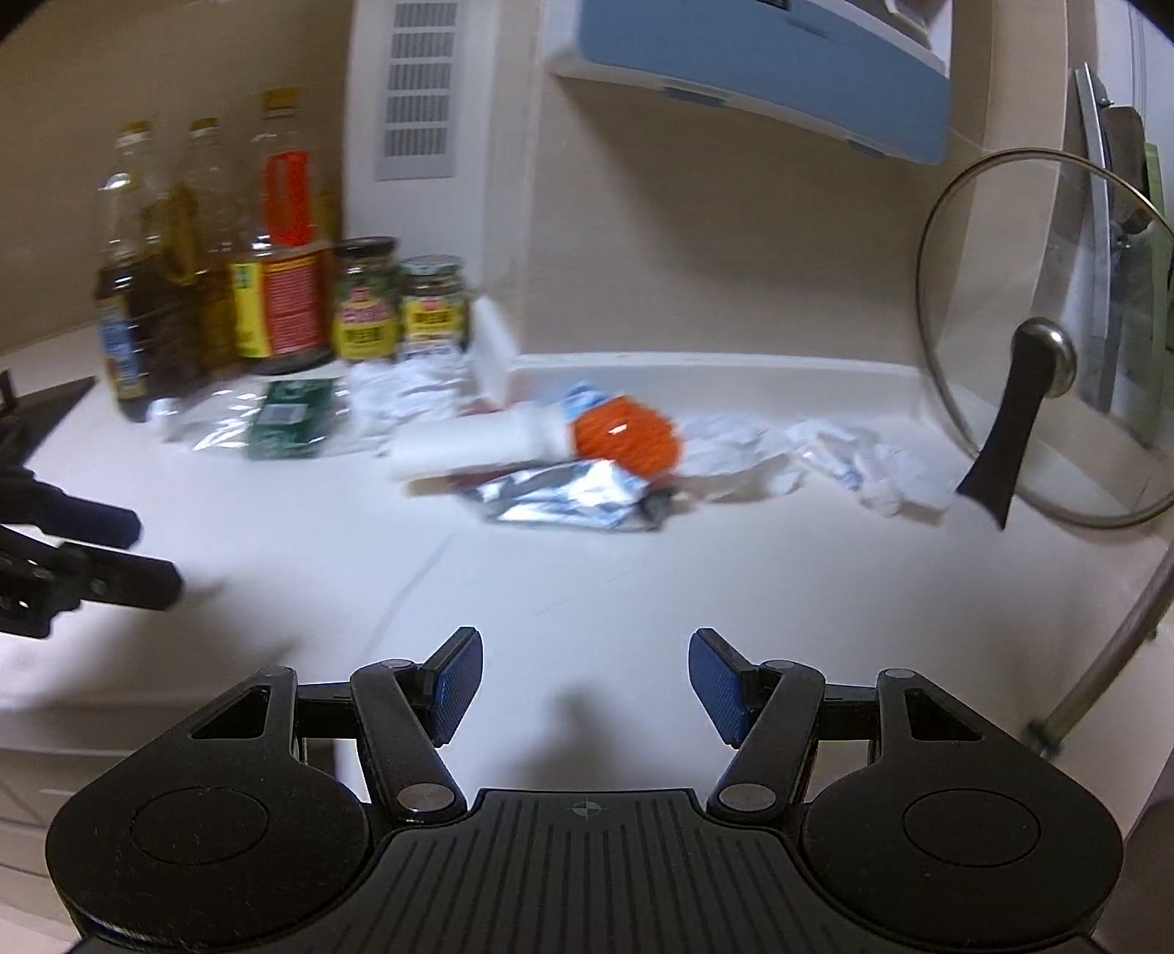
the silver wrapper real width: 0.04 m.
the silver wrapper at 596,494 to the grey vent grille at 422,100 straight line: 0.44 m.
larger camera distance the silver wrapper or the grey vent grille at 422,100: The grey vent grille.
